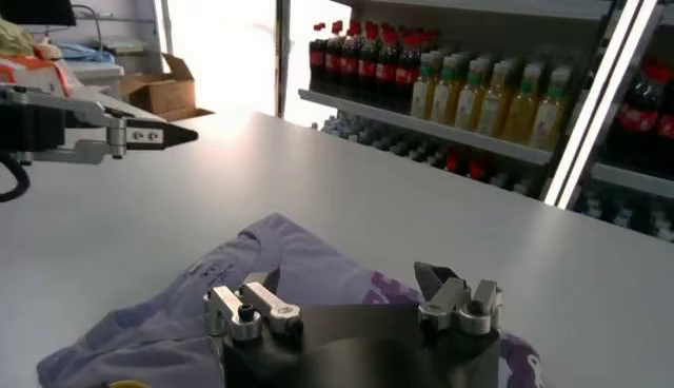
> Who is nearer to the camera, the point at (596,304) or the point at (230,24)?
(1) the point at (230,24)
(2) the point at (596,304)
2
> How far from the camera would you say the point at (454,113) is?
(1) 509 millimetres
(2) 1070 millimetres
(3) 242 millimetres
2
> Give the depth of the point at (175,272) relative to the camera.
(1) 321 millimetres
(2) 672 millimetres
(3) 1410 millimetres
1
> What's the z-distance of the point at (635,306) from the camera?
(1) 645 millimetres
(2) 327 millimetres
2
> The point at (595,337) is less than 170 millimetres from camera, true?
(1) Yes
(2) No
2
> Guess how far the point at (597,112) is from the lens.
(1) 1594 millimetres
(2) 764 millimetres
2
